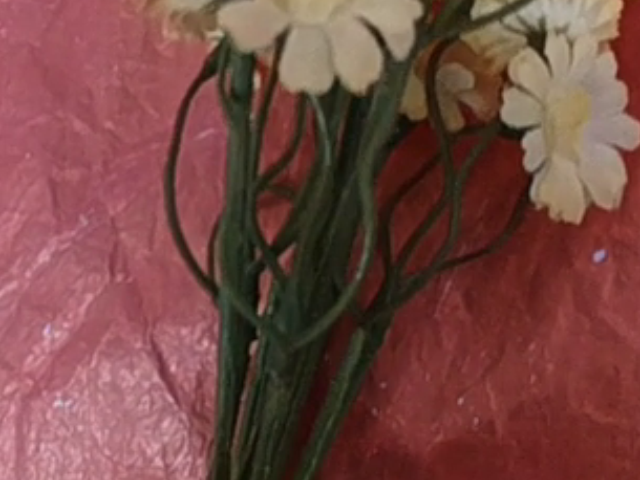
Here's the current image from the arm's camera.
What distance is the green stems located at (263, 430) from the camera at in inches? Round it.
Answer:
4 inches
how far is it the green stems located at (263, 430) to point (40, 460)
Report lengths in inches. Round it.
Answer:
2 inches
Which of these is closer to the viewer: point (592, 11) or point (397, 418)?
Answer:
point (592, 11)
I need to know: is point (370, 380) over 3 inches from the camera?
Answer:
yes
